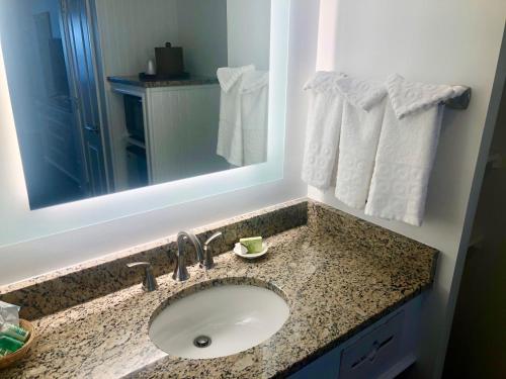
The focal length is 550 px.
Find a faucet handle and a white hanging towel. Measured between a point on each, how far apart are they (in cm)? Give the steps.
Faucet handle: at (209, 252), depth ≈ 162.4 cm
White hanging towel: at (408, 150), depth ≈ 145.7 cm
Difference across the image ≈ 61.7 cm
Depth difference = 162.4 - 145.7 = 16.7 cm
Straight-line distance = √(difference across the image² + depth difference²) = √(61.7² + 16.7²) = 63.9 cm
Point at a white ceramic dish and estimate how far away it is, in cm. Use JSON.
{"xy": [247, 255], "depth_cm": 168.1}
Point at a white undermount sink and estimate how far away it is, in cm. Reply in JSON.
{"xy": [219, 321], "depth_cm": 159.5}
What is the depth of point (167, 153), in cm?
163.7
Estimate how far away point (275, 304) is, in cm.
156.5
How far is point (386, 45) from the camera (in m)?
1.565
